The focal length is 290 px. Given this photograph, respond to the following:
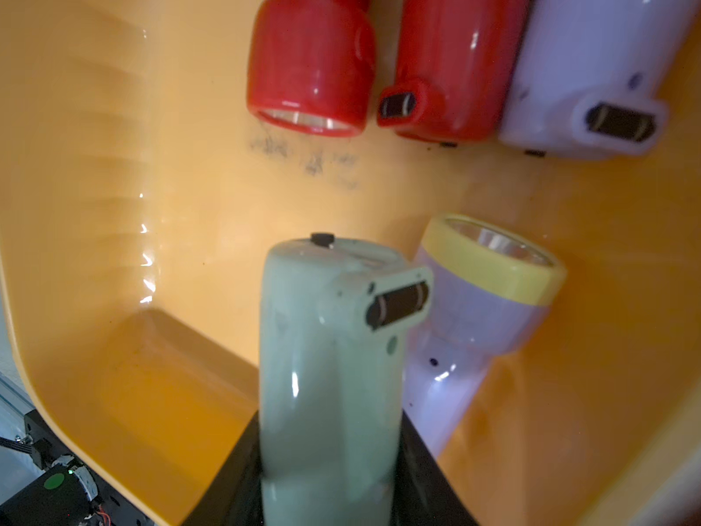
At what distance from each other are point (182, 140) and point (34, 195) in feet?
0.247

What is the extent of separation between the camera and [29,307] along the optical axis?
143 millimetres

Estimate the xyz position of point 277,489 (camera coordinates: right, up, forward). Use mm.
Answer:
(-19, -54, 74)

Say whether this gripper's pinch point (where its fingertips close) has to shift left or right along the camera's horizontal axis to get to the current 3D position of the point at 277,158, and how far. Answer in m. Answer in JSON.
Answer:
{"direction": "left", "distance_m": 0.033}

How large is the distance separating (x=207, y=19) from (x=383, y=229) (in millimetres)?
136

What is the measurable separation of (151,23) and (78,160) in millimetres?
81

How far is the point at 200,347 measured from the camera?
203 mm

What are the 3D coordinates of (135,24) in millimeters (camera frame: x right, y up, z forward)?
(-118, 121, 152)

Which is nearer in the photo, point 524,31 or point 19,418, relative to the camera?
point 524,31

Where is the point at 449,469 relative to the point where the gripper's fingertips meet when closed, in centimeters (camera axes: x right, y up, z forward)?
(5.0, -3.6, 4.0)

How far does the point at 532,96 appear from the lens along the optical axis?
9.3 centimetres

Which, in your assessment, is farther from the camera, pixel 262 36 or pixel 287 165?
pixel 287 165

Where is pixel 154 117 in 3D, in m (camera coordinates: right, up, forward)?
(-0.119, 0.082, 0.169)

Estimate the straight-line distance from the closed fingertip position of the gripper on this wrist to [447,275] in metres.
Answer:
0.060

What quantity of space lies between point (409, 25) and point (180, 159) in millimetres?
146

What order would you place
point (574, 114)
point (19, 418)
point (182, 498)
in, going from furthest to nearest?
point (19, 418), point (182, 498), point (574, 114)

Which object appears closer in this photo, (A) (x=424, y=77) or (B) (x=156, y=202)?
(A) (x=424, y=77)

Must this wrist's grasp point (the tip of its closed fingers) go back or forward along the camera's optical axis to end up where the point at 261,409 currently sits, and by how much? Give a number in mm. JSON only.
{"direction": "back", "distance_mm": 17}

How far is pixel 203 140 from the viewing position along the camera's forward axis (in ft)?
0.540

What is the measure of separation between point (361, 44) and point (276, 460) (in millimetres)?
119

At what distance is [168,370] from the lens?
0.641ft

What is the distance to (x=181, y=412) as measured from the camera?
0.179 m

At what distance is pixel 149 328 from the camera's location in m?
0.205

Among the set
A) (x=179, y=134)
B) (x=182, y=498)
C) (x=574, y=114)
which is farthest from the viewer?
(x=179, y=134)

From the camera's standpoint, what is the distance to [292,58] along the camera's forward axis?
92 millimetres

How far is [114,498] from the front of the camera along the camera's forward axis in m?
0.295

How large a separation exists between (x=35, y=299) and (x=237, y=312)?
0.104 m
